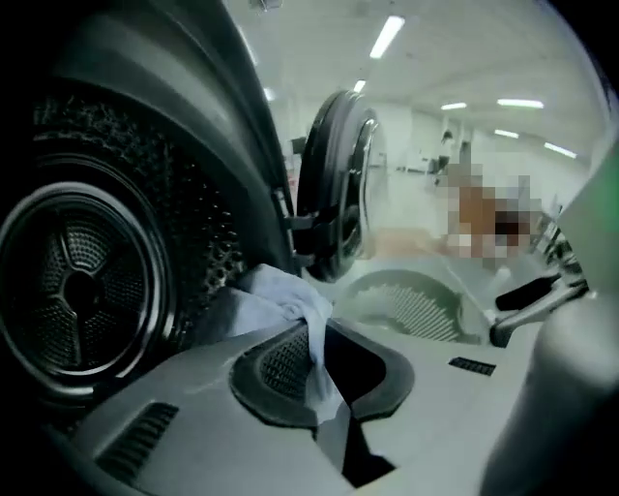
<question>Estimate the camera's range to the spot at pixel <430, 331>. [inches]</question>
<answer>Approximately 13 inches</answer>
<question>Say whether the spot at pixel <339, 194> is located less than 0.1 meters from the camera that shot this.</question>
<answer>Nope</answer>
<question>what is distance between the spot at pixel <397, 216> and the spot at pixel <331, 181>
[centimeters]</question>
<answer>Approximately 190 centimeters</answer>
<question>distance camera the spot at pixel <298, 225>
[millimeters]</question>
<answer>Approximately 185 millimeters</answer>
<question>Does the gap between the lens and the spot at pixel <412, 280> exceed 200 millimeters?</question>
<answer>Yep</answer>
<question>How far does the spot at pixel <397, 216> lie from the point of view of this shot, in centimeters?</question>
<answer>Approximately 172 centimeters</answer>
